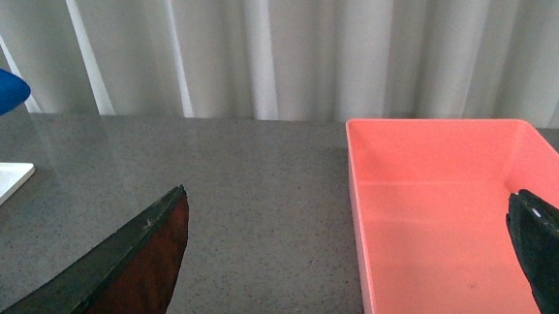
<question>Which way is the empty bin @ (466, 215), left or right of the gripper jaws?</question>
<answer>right</answer>
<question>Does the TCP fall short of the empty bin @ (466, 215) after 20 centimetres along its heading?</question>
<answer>yes</answer>
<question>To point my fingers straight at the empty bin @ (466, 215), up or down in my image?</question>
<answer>down</answer>
